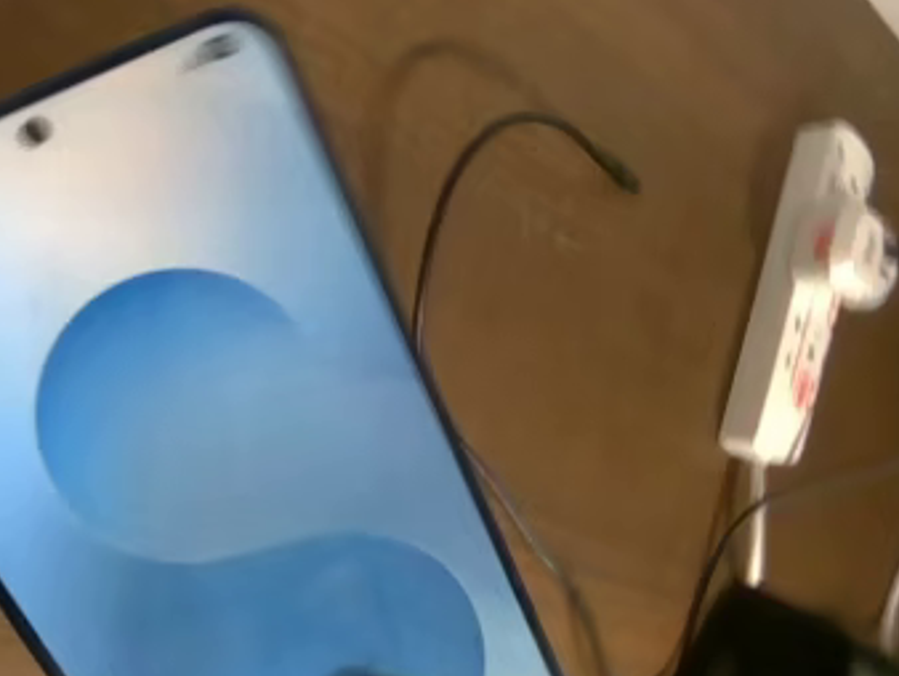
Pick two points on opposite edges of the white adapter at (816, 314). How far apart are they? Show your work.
True size ≈ 20.1 cm
Edge pixels: (778, 463), (862, 142)
Size in the image = √((862 − 778)² + (463 − 142)²) = 332 px
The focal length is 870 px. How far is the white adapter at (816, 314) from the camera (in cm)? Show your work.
Distance from the camera = focal length × true size ÷ size in the image = 870 × 20.1 ÷ 332 = 52.7 cm
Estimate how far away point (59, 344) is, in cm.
12.1
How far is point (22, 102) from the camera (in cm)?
11.5
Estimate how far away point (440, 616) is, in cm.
14.9
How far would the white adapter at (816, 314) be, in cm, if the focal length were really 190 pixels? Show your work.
Distance from the camera = focal length × true size ÷ size in the image = 190 × 20.1 ÷ 332 = 11.5 cm
